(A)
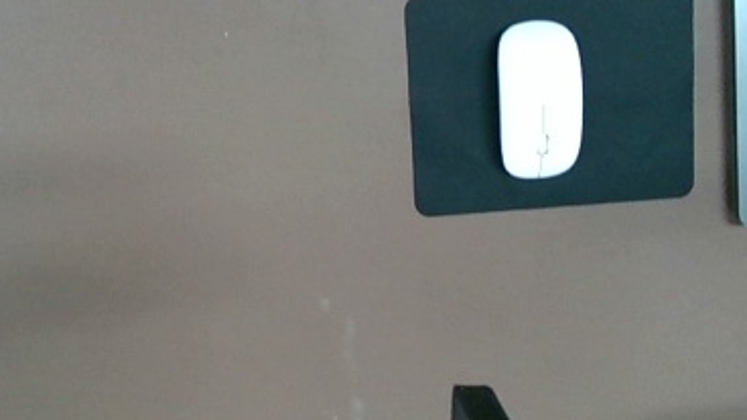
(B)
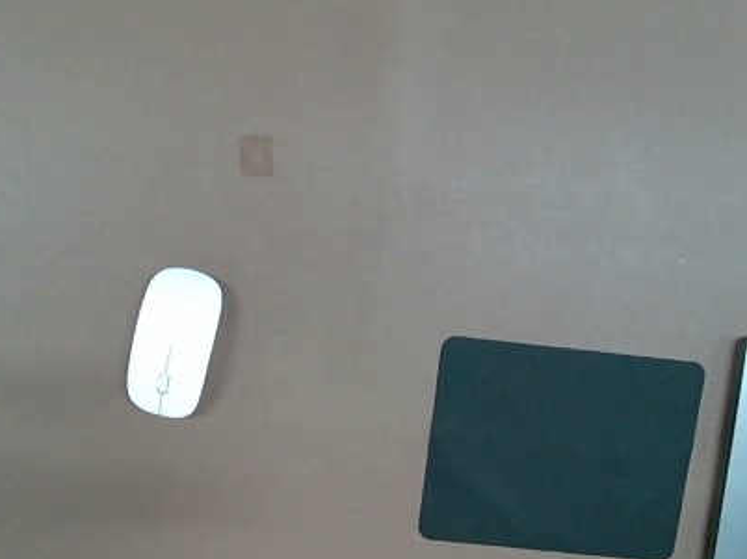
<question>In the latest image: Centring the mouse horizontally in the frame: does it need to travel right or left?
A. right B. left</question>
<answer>A.</answer>
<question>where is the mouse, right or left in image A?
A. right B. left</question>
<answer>A.</answer>
